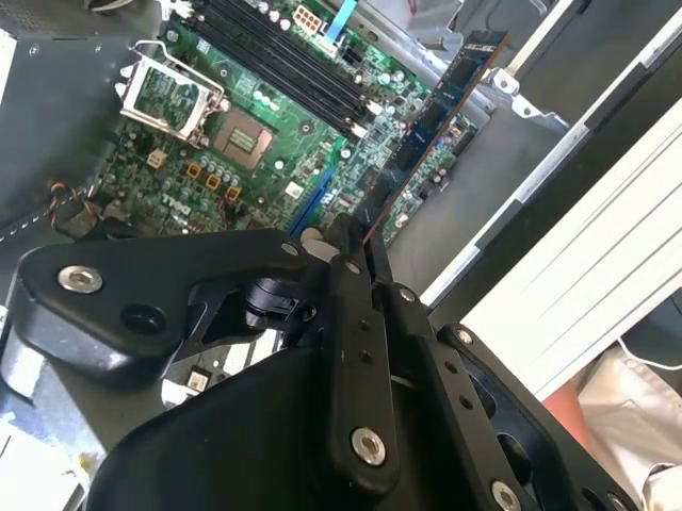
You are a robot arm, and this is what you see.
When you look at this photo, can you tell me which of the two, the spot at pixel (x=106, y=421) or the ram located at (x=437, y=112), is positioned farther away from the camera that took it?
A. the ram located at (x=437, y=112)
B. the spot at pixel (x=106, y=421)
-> A. the ram located at (x=437, y=112)
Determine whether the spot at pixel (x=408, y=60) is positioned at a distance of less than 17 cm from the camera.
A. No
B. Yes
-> A. No
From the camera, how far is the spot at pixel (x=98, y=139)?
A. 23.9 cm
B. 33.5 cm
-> B. 33.5 cm
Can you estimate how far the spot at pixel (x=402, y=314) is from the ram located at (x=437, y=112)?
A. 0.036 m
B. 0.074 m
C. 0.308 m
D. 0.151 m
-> B. 0.074 m
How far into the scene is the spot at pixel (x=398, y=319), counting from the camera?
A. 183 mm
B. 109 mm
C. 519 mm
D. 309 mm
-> B. 109 mm
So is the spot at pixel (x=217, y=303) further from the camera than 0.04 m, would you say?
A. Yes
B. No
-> A. Yes
